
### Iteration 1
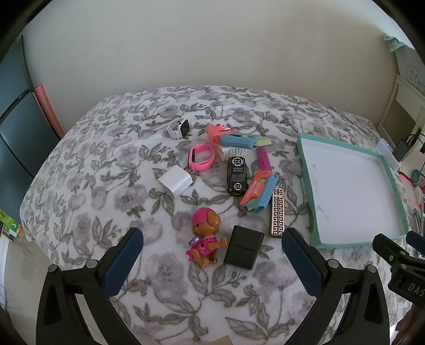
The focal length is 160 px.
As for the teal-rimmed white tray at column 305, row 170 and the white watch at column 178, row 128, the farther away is the white watch.

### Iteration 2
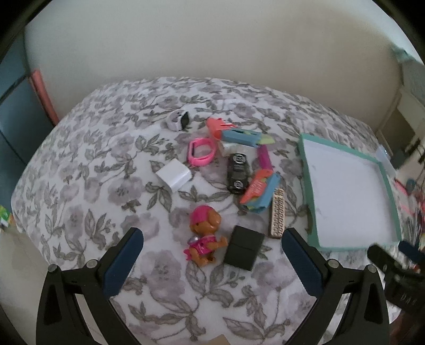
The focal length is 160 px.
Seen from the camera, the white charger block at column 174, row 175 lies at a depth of 24.4 cm.
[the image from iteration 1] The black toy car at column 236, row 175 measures 3.3 cm across.
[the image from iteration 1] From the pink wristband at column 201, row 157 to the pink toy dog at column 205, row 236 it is 16.4 cm.
